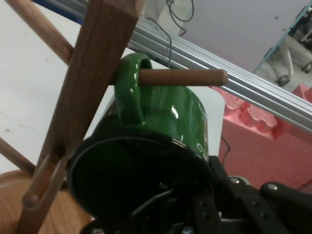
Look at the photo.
The range from the camera to the peg at <182, 77> is 14.7 centimeters.
The camera sees the surface at <277, 160> at a depth of 106.7 centimeters.
In the real scene, the surface at <246, 121> and the peg at <182, 77> are separated by 90.4 centimeters, point to point.
Relative to the camera, the surface at <246, 121> sits at a depth of 100.1 centimeters.
The camera sees the surface at <291, 96> at a depth of 86.6 centimeters.
The range from the camera to the surface at <18, 55> is 52.0 centimeters.
Of the surface at <295, 74> and the surface at <16, 108>, the lower depth value goes to the surface at <16, 108>.
The camera's distance to the surface at <283, 70> comes out to 208.7 centimeters.
